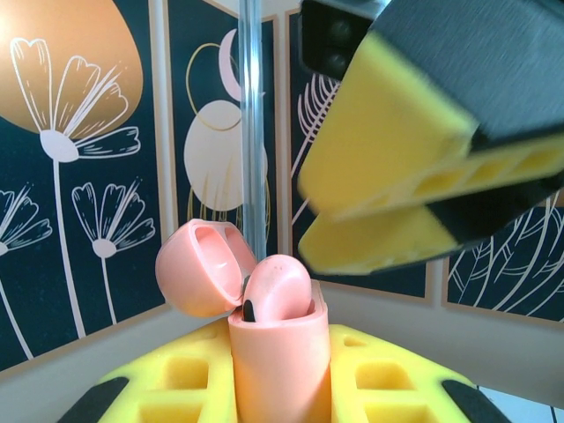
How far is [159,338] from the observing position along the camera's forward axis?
0.67m

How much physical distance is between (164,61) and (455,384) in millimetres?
711

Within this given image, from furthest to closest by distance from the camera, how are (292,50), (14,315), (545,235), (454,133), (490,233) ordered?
(292,50) > (545,235) > (14,315) > (490,233) > (454,133)

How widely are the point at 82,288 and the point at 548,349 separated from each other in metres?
0.78

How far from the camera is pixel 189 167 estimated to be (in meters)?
0.72

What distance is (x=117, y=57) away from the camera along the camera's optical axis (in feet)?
1.87

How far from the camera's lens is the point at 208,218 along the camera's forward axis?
772 mm

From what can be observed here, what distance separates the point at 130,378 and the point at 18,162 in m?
0.52

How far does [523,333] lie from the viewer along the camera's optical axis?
2.009ft

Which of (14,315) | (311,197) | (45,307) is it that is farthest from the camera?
(45,307)

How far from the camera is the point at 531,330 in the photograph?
0.61 m

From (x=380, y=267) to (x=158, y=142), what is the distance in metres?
0.59

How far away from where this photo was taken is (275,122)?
83.6 cm

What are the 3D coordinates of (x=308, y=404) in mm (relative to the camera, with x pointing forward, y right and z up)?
(65, 5, -36)

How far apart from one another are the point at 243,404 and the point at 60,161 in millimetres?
551

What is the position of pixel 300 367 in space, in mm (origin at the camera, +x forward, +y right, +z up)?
(65, 4, -29)

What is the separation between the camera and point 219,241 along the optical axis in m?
0.09

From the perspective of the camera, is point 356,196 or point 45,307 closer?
point 356,196

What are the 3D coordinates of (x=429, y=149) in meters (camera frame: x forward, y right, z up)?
(0.069, 0.030, 0.013)

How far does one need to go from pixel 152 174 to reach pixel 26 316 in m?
0.29

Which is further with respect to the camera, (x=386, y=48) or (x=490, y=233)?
(x=490, y=233)

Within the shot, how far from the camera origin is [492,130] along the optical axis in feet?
0.21

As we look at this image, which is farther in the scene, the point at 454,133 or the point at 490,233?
the point at 490,233
